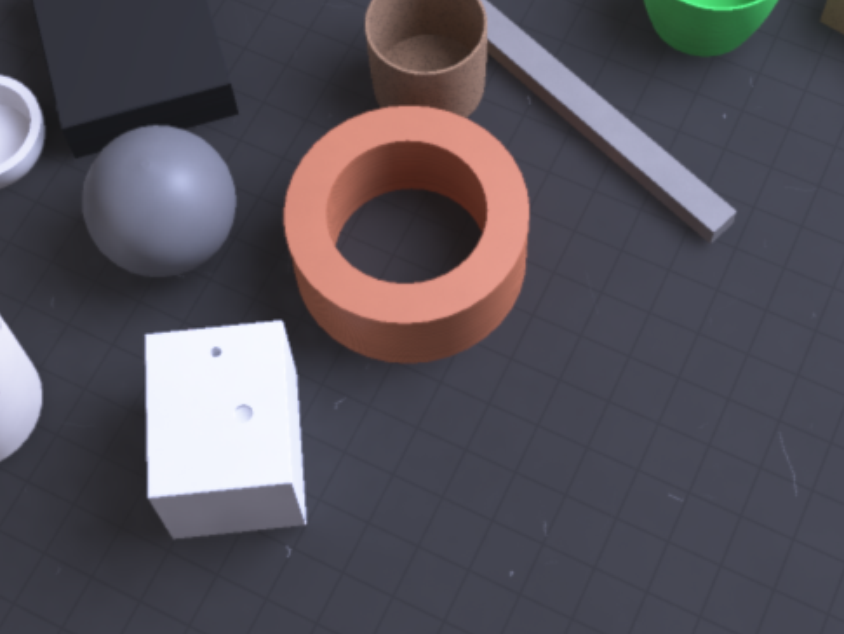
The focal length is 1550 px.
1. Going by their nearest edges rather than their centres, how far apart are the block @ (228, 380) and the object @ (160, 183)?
44 mm
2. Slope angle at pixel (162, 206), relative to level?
35 deg
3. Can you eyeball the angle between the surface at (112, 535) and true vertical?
90 deg
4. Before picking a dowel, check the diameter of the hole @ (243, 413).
9 mm
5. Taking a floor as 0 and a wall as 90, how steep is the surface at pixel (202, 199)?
51 deg
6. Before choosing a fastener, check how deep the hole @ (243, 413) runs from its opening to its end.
3 mm
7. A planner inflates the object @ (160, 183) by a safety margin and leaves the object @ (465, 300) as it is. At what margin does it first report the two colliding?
27 mm
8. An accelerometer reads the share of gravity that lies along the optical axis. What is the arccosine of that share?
24 deg
